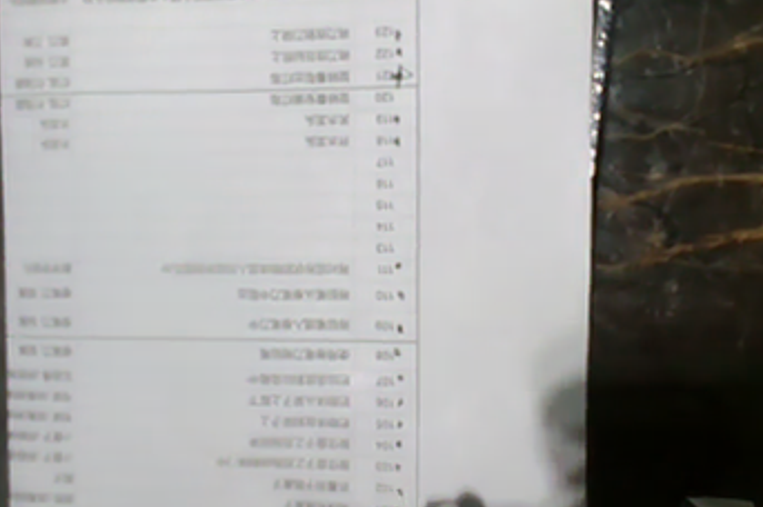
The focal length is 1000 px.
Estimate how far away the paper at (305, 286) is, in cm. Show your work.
Real span ≈ 14.7 cm
Edge pixels: (7, 286), (586, 286)
Apparent span = 586 - 7 = 579 px
Distance from the camera = focal length * real span / apparent span = 1000 * 14.7 / 579 = 25.4 cm
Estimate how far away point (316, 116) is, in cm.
24.8
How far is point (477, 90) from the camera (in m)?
0.242
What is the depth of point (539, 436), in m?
0.247
